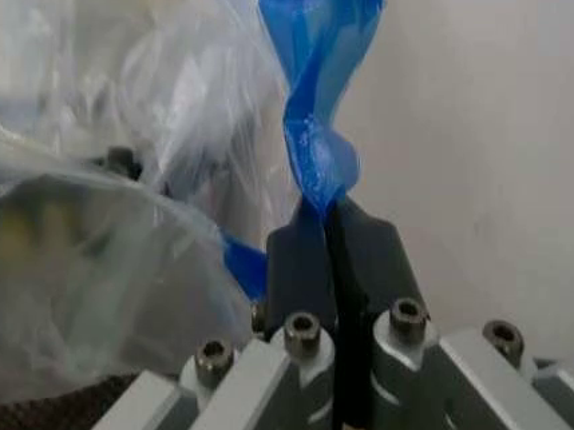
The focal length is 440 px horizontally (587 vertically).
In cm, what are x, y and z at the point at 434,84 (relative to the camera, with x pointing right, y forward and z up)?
(13.9, 41.1, 9.2)

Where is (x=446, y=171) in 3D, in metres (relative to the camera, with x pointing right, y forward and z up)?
(0.155, 0.425, 0.032)

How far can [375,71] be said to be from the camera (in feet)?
1.378

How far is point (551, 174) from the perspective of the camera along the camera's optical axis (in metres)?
0.404

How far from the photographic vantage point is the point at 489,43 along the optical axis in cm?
39.3

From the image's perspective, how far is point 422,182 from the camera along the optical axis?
0.432 meters

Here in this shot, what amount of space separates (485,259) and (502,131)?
0.096 metres

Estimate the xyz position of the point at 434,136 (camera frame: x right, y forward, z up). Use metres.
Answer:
(0.142, 0.421, 0.057)

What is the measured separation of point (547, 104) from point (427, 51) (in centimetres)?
11.2

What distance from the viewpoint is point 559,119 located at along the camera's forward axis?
1.291 ft

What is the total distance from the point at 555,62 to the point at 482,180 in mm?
98

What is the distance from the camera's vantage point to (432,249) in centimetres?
44.4

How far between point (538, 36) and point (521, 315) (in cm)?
20.2

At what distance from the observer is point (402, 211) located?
1.451 feet

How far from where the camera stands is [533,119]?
0.398m

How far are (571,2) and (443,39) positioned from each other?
0.345 feet

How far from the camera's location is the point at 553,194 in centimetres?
40.7

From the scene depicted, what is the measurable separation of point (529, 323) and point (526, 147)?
0.135 meters
